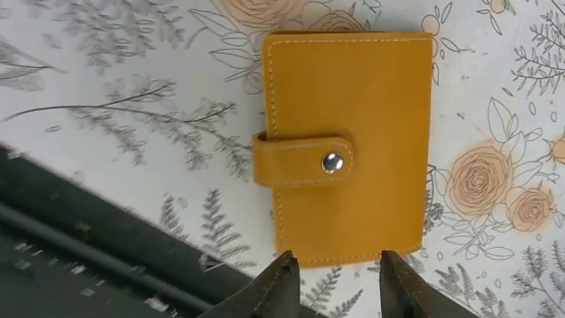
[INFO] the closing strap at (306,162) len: 4 cm.
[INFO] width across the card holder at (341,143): 8 cm.
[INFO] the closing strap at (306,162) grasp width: 2 cm.
